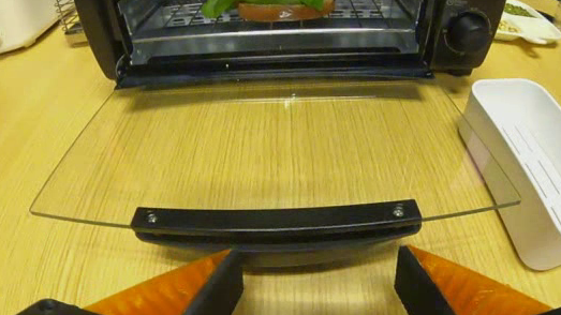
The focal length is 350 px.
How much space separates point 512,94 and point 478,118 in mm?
53

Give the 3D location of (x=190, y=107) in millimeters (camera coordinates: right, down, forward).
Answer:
(-77, -45, 279)

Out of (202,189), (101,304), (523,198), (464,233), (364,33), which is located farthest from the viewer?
(364,33)

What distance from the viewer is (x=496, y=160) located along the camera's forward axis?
18.2 cm

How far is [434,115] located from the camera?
0.25 metres

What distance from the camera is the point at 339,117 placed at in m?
0.26

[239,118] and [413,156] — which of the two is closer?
[413,156]

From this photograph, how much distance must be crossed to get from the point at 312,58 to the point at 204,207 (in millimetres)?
155

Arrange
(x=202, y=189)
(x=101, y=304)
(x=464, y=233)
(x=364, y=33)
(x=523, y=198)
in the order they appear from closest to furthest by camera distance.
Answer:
1. (x=101, y=304)
2. (x=523, y=198)
3. (x=464, y=233)
4. (x=202, y=189)
5. (x=364, y=33)

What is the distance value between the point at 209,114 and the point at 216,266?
163mm

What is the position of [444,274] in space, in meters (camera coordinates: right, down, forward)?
(0.061, 0.054, 0.115)

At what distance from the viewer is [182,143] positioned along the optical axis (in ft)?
0.82

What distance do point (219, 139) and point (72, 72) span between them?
237mm

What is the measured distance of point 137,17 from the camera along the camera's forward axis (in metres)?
0.27

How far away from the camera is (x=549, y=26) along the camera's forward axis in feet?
1.07

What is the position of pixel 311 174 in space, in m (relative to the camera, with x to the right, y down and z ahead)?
(0.020, 0.012, 0.222)

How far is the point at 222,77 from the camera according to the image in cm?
27.1

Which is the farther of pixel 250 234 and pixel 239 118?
pixel 239 118

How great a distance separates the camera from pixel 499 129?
0.568 feet

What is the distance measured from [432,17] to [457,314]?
0.769 feet

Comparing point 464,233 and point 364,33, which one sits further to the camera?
point 364,33

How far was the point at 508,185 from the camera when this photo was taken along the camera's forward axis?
6.63 inches

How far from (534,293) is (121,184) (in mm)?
274
